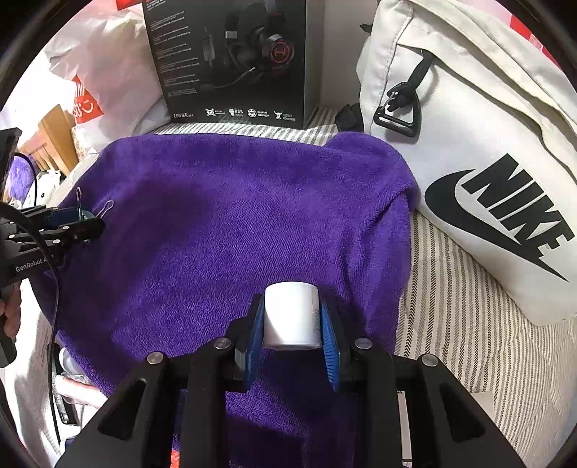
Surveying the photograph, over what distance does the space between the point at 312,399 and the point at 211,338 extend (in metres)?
0.068

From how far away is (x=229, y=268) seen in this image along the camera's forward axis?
142 millimetres

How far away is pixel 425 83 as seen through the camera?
9.5cm

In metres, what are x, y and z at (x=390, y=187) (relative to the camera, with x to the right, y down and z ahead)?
(0.064, -0.038, 0.133)

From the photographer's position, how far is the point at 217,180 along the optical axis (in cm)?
18.2

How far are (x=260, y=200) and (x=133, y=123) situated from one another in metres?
0.270

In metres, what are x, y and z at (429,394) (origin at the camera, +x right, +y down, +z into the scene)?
(0.042, 0.046, 0.047)

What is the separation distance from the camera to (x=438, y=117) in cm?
10.2

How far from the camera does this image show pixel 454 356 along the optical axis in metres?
0.108

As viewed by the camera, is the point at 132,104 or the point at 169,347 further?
the point at 132,104

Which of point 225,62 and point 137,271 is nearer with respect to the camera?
point 137,271

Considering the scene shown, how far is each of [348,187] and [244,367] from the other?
0.439 feet

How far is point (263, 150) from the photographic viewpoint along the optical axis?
16.6cm

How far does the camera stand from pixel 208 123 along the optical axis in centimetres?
26.1

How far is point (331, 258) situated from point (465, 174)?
0.109 meters

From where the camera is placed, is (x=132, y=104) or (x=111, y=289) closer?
(x=111, y=289)

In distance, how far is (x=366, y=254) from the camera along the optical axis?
135 millimetres

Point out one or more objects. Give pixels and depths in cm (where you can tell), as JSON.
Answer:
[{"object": "purple towel", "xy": [234, 215], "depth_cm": 16.3}, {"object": "white Nike bag", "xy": [487, 161]}, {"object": "clip", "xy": [85, 215]}, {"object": "striped sheet", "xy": [469, 342], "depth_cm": 11.2}, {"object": "small white cylindrical container", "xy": [291, 317], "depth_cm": 9.8}]
